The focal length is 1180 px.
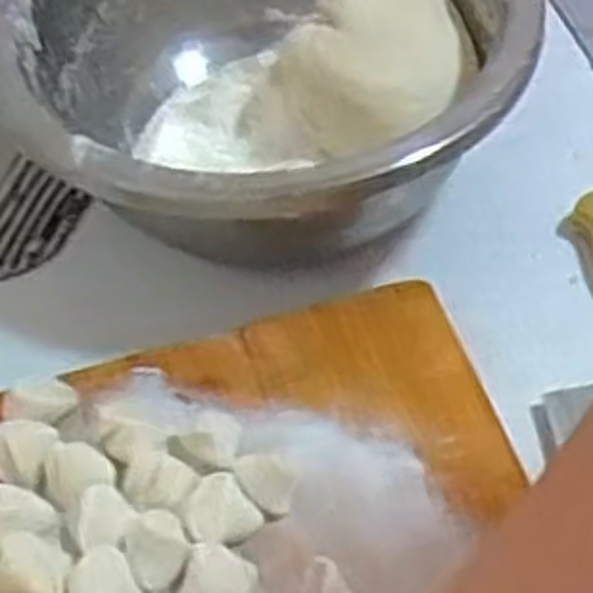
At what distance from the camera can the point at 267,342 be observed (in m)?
0.547

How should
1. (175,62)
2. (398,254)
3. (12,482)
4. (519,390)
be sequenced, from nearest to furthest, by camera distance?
(12,482), (519,390), (398,254), (175,62)

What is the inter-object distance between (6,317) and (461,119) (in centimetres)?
26.1

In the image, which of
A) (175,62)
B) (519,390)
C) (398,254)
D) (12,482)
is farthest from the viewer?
(175,62)

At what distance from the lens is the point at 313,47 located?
60.4 centimetres

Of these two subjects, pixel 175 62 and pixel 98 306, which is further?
pixel 175 62

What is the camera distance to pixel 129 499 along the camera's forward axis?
1.594 feet

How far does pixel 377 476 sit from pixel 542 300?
14.8cm

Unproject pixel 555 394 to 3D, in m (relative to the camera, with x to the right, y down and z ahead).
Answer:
(0.120, 0.045, 0.540)

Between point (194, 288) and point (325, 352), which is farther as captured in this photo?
point (194, 288)

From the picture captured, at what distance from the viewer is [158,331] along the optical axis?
2.050 feet

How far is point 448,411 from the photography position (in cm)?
51.3

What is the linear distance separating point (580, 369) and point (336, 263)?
13.8 centimetres

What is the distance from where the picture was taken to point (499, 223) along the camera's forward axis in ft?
2.090

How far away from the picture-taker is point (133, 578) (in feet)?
1.522

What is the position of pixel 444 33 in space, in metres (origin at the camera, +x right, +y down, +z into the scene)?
(0.079, -0.141, 0.625)

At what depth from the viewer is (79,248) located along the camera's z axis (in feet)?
2.046

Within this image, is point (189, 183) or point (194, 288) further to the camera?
point (194, 288)

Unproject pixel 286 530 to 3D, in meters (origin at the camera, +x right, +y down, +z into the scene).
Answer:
(-0.004, 0.095, 0.481)

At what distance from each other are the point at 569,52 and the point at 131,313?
306 mm

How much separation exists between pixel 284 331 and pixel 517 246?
0.498ft

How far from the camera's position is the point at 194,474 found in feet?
1.587

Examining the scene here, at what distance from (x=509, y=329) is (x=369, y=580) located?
162mm
